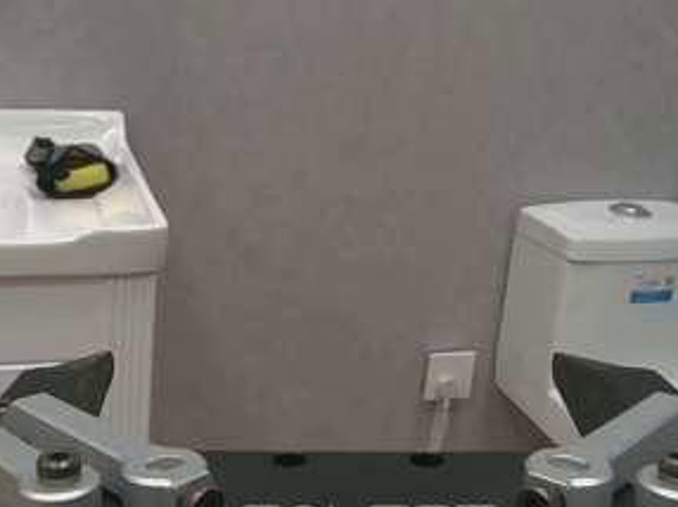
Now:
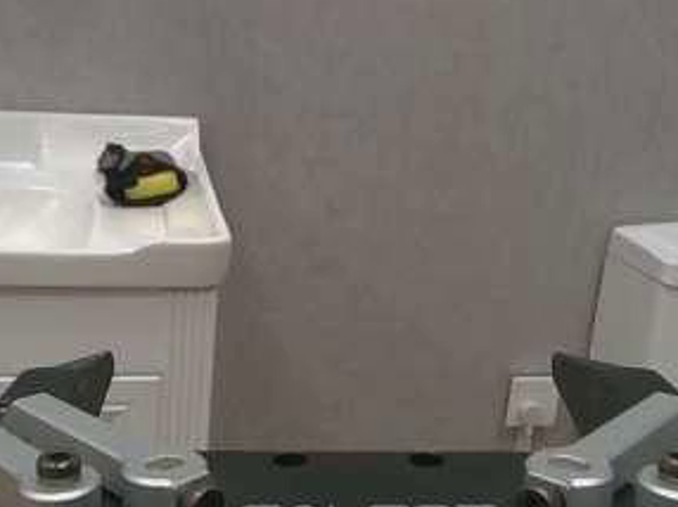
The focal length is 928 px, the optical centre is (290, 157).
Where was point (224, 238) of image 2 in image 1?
[161, 225]
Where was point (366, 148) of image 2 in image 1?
[287, 137]
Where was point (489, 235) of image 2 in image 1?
[405, 218]
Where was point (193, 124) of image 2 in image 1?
[118, 117]
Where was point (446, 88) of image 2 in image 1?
[363, 78]
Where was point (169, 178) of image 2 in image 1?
[99, 170]
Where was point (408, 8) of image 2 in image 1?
[325, 1]
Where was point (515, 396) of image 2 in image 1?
[432, 372]
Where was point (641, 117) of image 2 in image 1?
[544, 103]
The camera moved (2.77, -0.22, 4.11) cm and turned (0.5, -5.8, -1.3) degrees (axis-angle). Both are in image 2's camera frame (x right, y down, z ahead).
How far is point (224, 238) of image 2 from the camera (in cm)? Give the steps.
In image 1: (161, 225)
Lens distortion: small
With the camera's turn undone = (161, 225) rotated by (-0.5, 5.8, 1.3) degrees = (254, 231)
Shift in x = 254 - 224 = 30 px
Pixels from centre = 254 - 290 = -36 px
Depth = (focal length * move right - pixels from centre * move ahead) / shift = (928 * 2.77 - (-36) * 4.11) / 30 = (2570.56 - (-147.96)) / 30 = 2718.52 / 30 = 90.6 cm
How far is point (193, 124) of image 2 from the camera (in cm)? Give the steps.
In image 1: (118, 117)
Lens distortion: small
With the camera's turn undone = (118, 117) rotated by (-0.5, 5.8, 1.3) degrees = (215, 123)
Shift in x = 215 - 193 = 22 px
Pixels from centre = 215 - 290 = -75 px
Depth = (focal length * move right - pixels from centre * move ahead) / shift = (928 * 2.77 - (-75) * 4.11) / 22 = (2570.56 - (-308.25)) / 22 = 2878.81 / 22 = 130.9 cm
